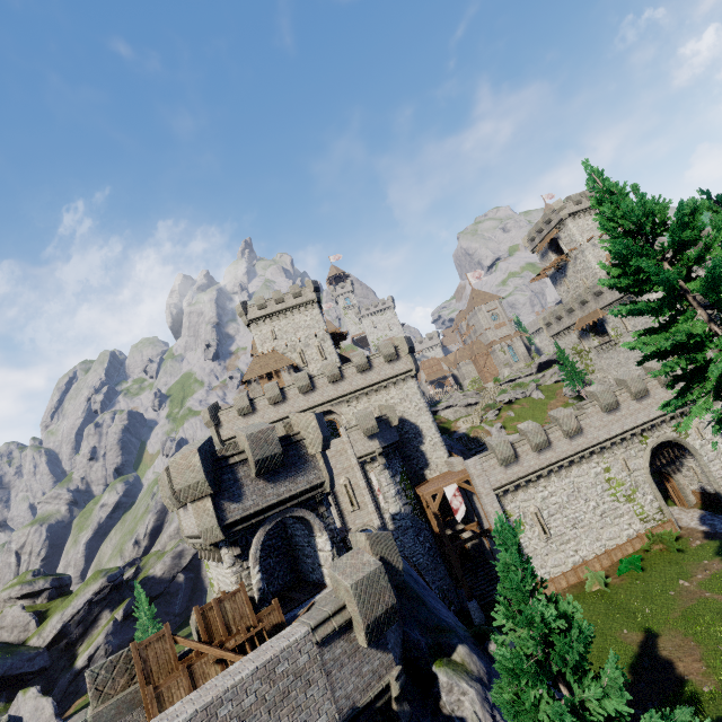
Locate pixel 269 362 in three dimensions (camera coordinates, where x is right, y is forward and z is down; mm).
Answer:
(-11962, 46969, 220)

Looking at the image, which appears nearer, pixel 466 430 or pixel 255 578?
pixel 255 578

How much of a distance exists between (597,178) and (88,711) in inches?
938

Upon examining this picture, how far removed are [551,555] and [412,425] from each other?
14.9 metres

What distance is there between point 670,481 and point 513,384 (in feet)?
123

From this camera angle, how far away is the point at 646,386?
101 feet

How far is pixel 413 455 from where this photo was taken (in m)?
34.7

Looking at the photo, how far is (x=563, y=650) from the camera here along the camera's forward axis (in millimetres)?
8680

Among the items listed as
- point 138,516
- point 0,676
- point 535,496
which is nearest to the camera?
point 535,496

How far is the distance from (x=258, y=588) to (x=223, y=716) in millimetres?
5260

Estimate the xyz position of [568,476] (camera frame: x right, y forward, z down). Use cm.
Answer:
(1665, 2903, 930)

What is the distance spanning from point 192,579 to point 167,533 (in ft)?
33.0

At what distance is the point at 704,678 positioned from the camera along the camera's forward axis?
16.3m

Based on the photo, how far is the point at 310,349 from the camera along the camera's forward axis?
49.3 m

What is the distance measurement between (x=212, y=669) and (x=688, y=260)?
21463mm

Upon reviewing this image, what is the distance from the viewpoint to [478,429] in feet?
197

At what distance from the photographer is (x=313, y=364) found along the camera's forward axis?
48.8 metres

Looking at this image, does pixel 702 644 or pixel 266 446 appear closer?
pixel 266 446

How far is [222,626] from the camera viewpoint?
12398mm

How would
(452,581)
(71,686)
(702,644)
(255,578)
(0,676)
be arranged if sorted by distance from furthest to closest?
(71,686) > (0,676) > (452,581) > (702,644) > (255,578)

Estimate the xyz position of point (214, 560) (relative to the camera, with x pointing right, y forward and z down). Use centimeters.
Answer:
(-606, 1497, 826)

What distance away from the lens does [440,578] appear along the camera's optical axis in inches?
1164
